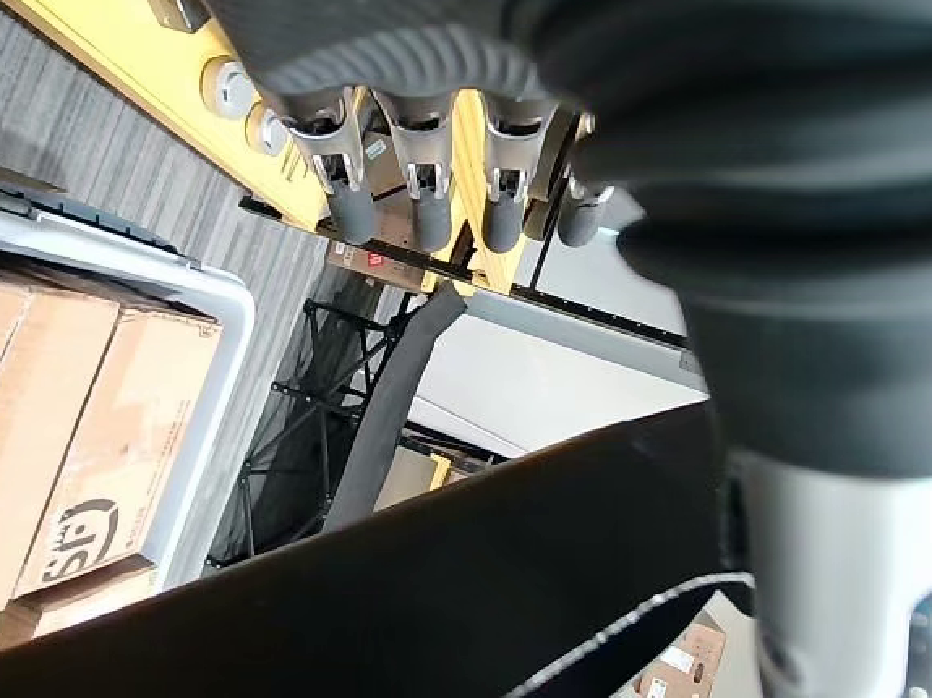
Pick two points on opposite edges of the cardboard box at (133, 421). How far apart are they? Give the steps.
Physical size ≈ 23.9 cm
Opposite edges: (77, 575), (173, 316)
Size in pixels = √((173 − 77)² + (575 − 316)²) = 276 px
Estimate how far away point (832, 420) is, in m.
0.053
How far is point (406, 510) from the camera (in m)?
0.109
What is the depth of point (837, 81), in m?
0.042
